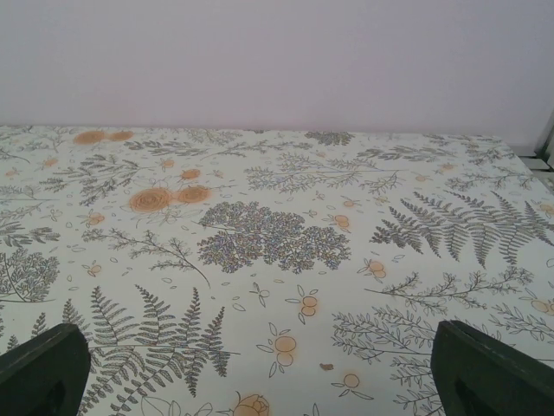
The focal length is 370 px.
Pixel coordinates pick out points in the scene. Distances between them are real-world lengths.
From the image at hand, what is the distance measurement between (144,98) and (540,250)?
0.441 meters

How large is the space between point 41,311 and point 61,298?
0.015m

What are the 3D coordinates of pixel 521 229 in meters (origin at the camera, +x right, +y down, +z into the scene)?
(0.201, 0.018, 0.316)

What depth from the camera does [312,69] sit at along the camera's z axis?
0.431m

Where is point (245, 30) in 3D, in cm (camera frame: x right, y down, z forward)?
(-3.5, -19.5, 40.9)

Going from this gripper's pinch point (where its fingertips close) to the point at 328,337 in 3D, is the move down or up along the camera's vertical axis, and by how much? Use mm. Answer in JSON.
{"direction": "down", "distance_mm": 45}

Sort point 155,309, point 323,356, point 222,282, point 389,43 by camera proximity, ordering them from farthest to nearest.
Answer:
point 389,43, point 222,282, point 155,309, point 323,356

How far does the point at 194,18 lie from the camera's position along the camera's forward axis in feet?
1.325

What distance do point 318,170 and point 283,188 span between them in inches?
1.94

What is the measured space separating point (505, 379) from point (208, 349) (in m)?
0.181

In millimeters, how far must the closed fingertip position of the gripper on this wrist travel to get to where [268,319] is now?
151

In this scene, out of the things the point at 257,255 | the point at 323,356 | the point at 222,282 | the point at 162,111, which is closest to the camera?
the point at 323,356

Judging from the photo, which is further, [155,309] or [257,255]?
[257,255]

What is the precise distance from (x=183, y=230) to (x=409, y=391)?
203 mm

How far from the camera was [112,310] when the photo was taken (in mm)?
244

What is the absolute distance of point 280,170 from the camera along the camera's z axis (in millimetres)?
392

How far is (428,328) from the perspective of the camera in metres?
0.237

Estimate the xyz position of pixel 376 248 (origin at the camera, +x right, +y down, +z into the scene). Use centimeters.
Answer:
(7.8, 3.2, 29.7)

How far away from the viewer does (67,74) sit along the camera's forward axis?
44.9 cm

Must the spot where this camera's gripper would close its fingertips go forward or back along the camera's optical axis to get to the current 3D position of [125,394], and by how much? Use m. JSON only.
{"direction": "forward", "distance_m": 0.104}

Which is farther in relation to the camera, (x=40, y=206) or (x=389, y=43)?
(x=389, y=43)

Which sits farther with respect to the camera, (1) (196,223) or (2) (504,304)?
(1) (196,223)

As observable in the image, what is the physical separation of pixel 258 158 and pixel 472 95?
257 mm

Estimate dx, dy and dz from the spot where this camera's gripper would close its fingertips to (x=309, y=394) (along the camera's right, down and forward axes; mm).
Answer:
(21, 67, 107)

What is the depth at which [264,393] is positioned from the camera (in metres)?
0.202

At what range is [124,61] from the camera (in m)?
0.437

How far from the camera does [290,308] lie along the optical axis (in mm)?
249
